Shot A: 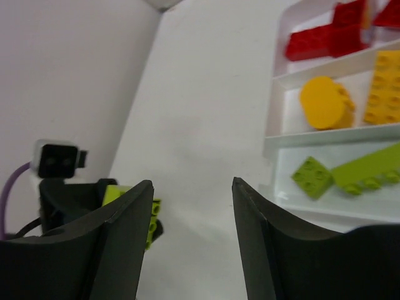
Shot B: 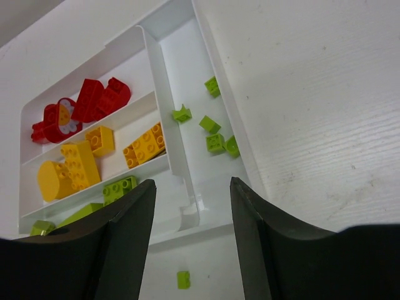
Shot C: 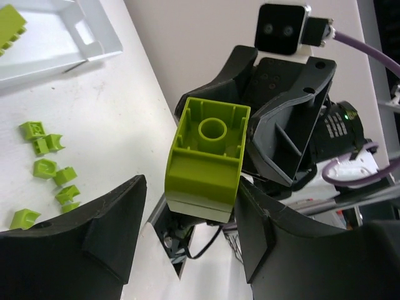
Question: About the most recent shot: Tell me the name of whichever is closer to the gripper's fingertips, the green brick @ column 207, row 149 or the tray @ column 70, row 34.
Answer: The green brick.

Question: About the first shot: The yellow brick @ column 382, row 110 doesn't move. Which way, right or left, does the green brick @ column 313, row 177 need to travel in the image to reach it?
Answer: Right.

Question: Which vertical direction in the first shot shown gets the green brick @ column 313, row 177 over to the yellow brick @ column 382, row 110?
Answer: Up.

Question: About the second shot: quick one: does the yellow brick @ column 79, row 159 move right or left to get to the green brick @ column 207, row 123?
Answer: Right.

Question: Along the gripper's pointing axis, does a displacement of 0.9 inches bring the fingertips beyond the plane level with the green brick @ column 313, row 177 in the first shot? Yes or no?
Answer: No.

